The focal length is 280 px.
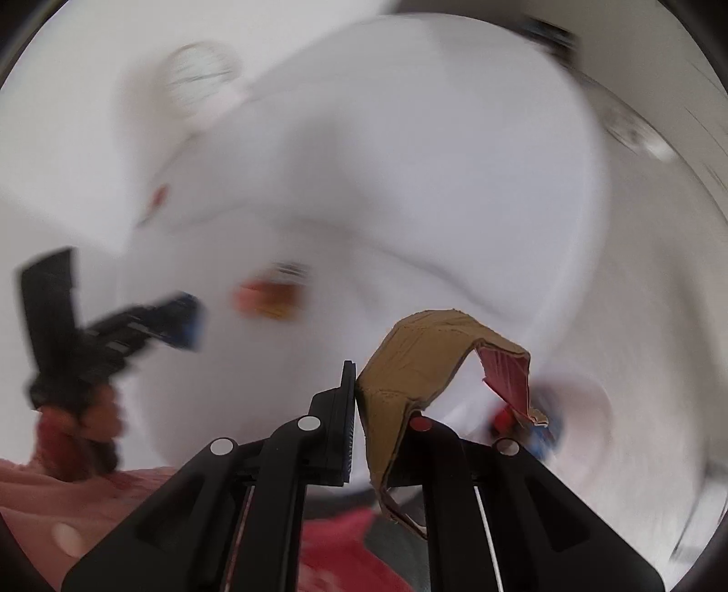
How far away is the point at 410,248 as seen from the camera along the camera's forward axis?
0.243m

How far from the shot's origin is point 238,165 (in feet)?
1.446

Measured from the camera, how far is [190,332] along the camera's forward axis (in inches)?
6.70

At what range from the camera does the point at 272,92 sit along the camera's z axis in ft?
1.706

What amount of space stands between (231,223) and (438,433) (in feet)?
1.349

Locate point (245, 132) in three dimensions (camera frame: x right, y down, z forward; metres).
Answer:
(-0.253, -0.358, 0.488)

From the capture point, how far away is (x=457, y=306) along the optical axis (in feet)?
0.694

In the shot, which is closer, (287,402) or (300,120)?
(287,402)

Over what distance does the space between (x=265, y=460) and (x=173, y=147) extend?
3.631ft

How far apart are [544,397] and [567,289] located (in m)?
0.084

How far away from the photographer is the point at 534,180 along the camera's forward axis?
0.686ft

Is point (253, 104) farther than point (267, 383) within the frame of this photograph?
Yes

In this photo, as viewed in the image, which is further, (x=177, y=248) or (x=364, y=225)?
(x=177, y=248)

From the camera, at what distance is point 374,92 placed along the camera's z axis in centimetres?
34.6

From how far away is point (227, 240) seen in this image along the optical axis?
37.1 centimetres

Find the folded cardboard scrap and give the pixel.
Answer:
(419, 359)

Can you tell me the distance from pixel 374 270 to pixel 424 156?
5.43 inches

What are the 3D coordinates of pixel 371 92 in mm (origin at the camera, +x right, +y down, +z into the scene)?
(14, -318, 348)
